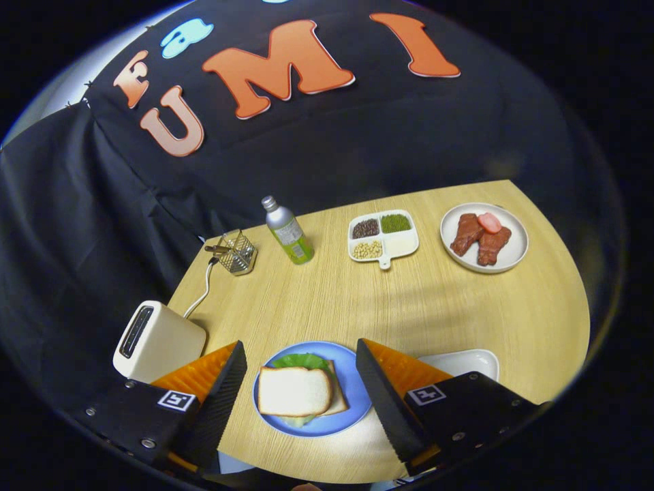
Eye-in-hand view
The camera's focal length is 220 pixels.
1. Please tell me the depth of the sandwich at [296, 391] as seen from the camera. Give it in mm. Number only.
271
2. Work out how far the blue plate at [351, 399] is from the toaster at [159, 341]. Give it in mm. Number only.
386
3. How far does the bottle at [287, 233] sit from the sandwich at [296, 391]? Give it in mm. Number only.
367
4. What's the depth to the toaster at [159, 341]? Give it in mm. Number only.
316
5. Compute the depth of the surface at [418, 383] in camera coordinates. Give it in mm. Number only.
81
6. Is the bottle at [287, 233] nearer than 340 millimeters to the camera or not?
nope
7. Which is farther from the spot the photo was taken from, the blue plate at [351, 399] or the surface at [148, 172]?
surface at [148, 172]
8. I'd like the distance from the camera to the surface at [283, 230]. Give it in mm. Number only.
487
